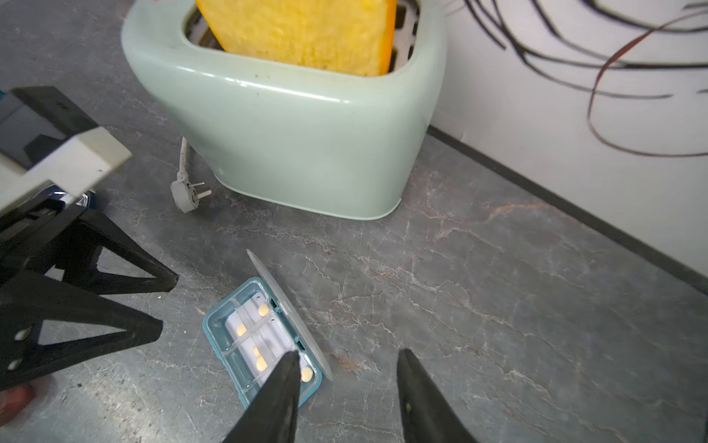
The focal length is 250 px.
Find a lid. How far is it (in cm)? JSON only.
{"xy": [286, 305], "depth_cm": 23.1}
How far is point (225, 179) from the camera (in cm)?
27.0
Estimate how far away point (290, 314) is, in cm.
22.8
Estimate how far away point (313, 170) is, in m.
0.211
